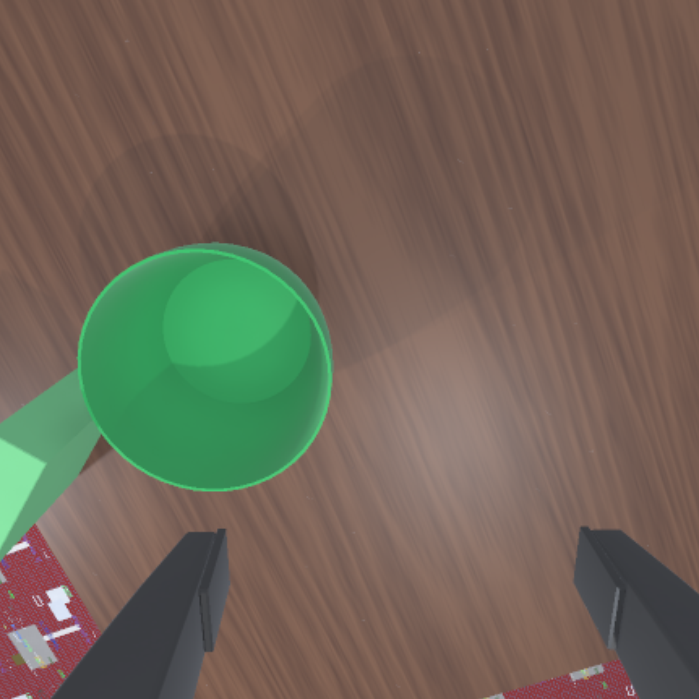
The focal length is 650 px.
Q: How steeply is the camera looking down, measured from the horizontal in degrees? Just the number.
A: 74
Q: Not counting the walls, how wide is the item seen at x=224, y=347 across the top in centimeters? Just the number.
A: 17
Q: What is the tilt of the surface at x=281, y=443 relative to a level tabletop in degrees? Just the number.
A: 84
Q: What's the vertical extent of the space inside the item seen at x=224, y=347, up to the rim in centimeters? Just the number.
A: 12
